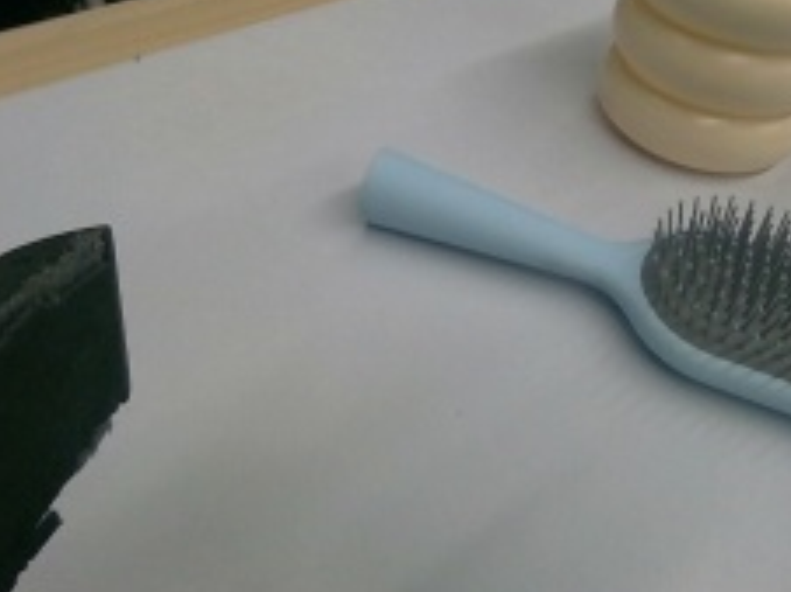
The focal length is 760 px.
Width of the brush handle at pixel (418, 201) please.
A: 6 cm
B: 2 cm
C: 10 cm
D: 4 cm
B
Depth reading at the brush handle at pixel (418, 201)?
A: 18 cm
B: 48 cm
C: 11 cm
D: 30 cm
D
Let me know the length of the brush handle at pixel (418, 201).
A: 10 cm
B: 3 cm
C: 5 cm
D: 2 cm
A
